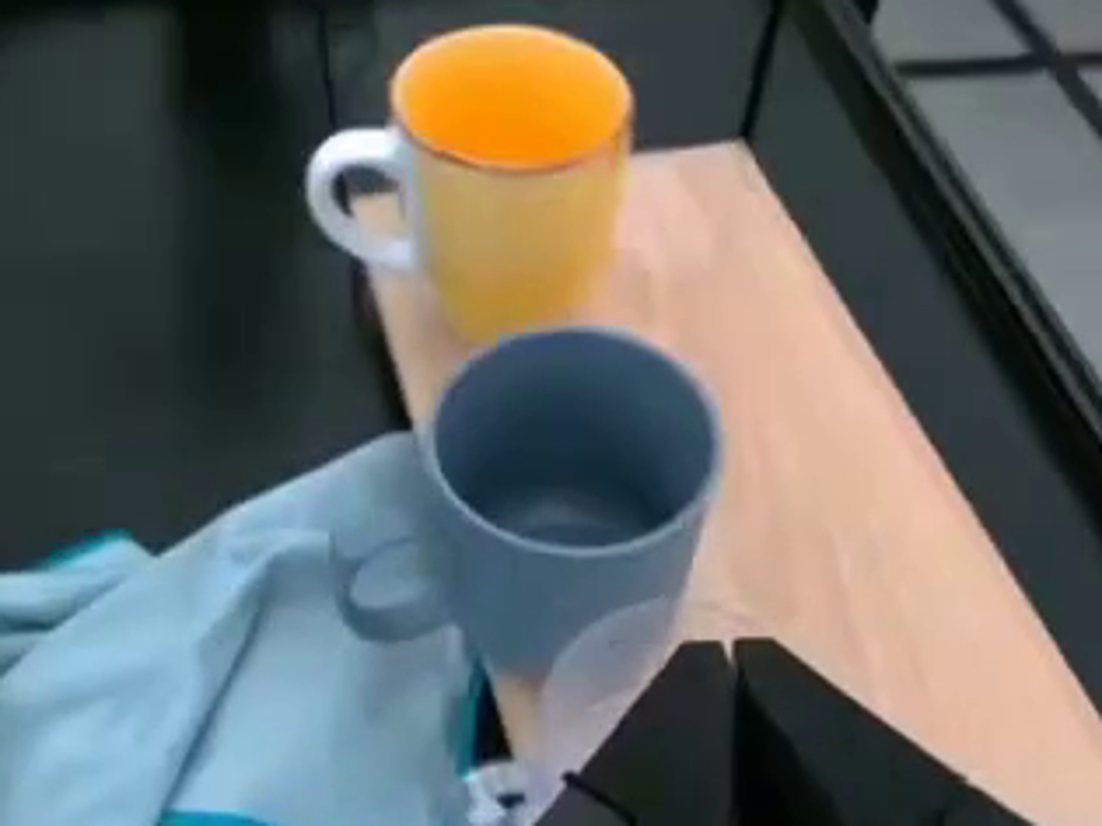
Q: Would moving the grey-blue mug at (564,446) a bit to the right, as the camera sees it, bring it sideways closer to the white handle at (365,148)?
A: No.
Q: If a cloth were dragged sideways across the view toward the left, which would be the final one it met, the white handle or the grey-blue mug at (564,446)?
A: The white handle.
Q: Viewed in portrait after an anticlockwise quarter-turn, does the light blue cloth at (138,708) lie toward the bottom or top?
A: Bottom.
